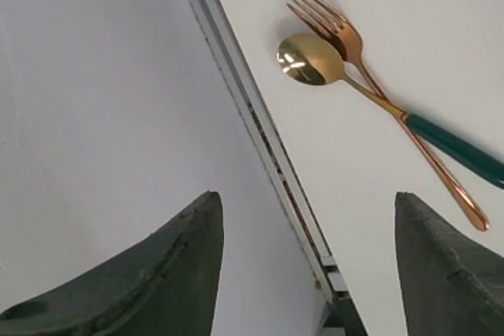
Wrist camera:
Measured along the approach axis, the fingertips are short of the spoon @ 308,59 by 0.199 metres.
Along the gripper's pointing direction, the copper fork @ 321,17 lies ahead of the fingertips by 0.224 metres.
